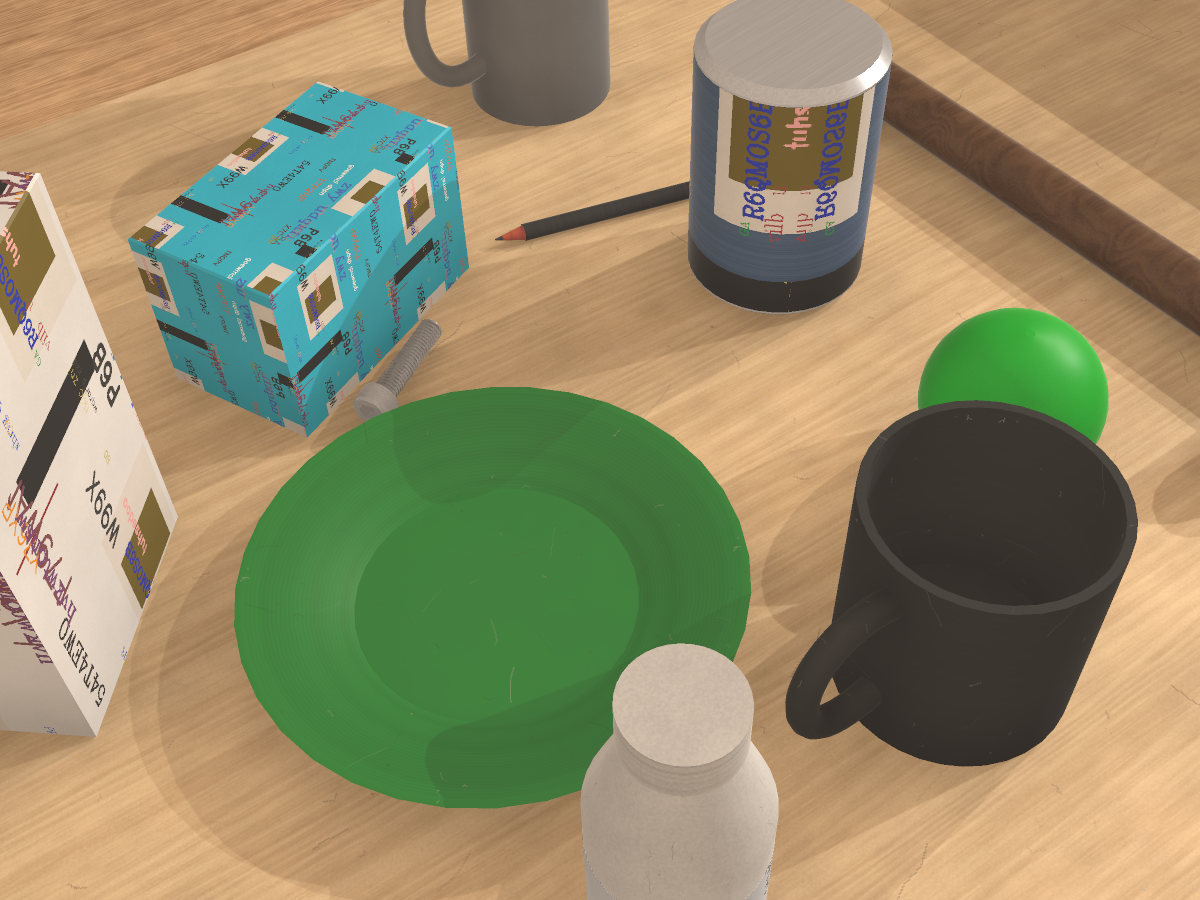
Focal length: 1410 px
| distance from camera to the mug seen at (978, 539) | 48.1 centimeters |
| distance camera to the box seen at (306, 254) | 50.5 centimeters |
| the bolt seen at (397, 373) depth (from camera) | 55.3 centimeters |
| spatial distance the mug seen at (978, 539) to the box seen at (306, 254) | 25.6 centimeters |
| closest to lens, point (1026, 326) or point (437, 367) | point (1026, 326) |
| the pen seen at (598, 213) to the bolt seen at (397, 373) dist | 12.9 centimeters |
